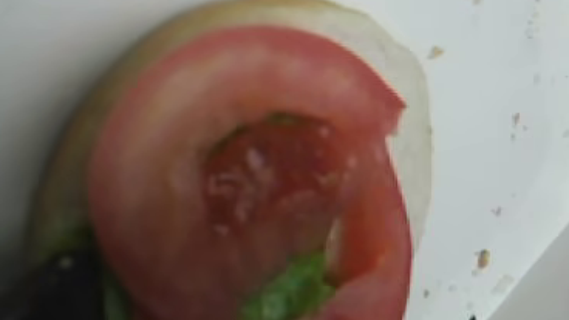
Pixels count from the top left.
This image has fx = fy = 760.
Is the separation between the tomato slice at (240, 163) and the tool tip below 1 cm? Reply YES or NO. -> NO
